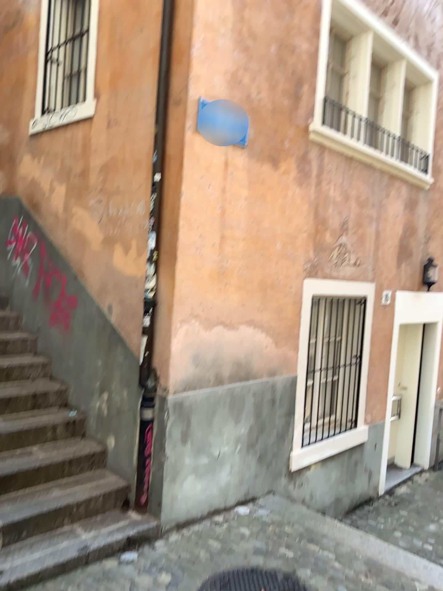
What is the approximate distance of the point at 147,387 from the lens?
11.3 ft

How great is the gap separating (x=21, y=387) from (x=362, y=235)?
3477 millimetres

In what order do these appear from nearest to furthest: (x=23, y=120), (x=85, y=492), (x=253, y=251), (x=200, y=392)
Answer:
1. (x=85, y=492)
2. (x=200, y=392)
3. (x=253, y=251)
4. (x=23, y=120)

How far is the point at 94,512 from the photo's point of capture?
3324 millimetres

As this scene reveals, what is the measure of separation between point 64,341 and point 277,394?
1.88 metres

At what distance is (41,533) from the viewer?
3.04 meters

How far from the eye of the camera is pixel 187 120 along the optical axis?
331 centimetres

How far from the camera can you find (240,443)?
3945 mm

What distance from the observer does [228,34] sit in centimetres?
352

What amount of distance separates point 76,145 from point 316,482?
12.7ft

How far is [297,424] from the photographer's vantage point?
450 centimetres

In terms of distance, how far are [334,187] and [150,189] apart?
1962 millimetres

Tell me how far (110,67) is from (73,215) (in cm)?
122

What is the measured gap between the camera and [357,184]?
4883mm

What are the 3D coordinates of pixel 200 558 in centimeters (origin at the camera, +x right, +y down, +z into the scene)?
(-14, 167, 310)

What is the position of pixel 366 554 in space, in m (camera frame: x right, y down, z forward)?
(0.99, 1.78, 3.37)

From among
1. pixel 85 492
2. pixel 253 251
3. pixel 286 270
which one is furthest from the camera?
pixel 286 270

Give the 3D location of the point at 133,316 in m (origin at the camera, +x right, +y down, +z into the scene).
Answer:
(-0.65, 0.16, 3.60)

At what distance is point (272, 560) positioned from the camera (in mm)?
3148

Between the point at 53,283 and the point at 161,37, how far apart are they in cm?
224

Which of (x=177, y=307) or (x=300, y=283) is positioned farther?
(x=300, y=283)

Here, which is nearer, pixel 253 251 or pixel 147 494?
pixel 147 494

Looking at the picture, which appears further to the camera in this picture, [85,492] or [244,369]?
[244,369]
